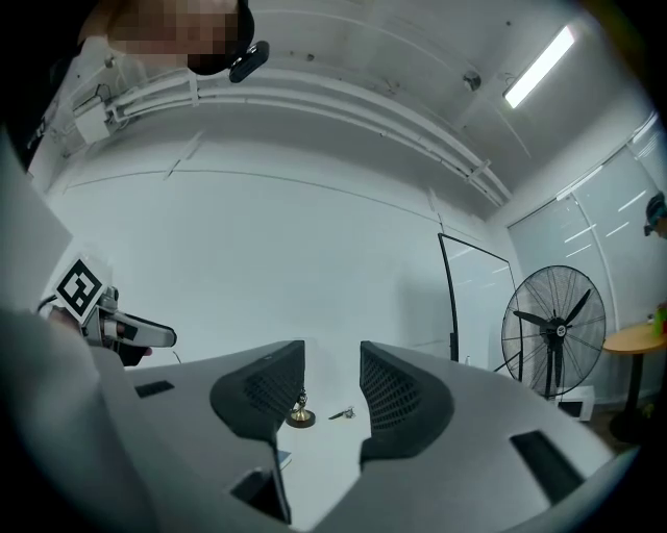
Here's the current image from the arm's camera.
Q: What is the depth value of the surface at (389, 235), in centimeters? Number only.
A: 118.8
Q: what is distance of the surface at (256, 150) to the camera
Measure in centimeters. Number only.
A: 116.7
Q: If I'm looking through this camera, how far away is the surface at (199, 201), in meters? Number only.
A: 0.854
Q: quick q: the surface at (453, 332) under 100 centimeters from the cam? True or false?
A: True.
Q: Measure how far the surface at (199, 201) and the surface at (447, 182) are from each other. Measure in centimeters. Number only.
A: 315.6
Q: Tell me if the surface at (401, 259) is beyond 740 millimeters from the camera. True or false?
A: True.
